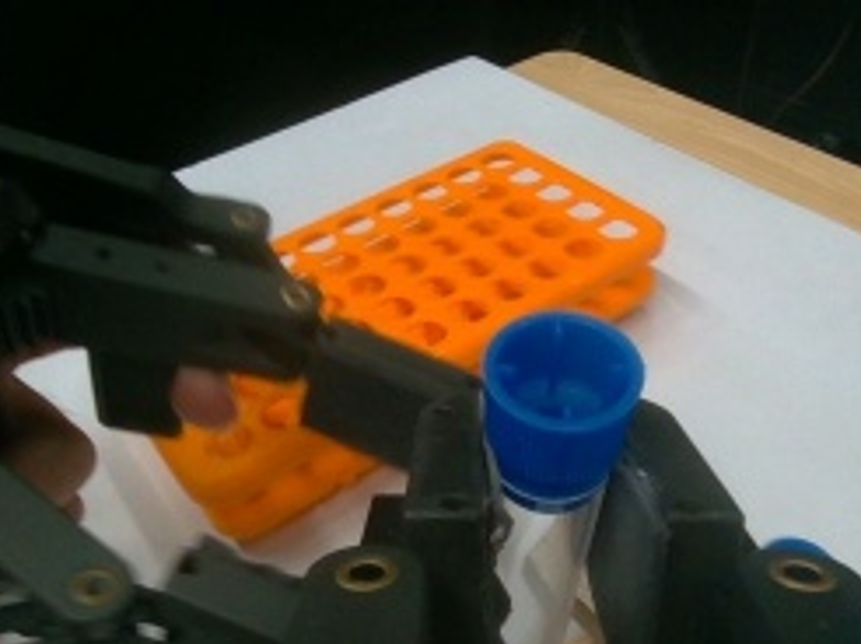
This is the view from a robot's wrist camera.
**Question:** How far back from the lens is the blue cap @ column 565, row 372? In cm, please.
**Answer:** About 7.0 cm from the camera.

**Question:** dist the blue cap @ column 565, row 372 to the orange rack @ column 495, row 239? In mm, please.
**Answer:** Best guess: 298 mm.

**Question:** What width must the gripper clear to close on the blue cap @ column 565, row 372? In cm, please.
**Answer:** Something like 1.2 cm.

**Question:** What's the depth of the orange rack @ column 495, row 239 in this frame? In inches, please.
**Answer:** It's roughly 14.1 in from the lens.

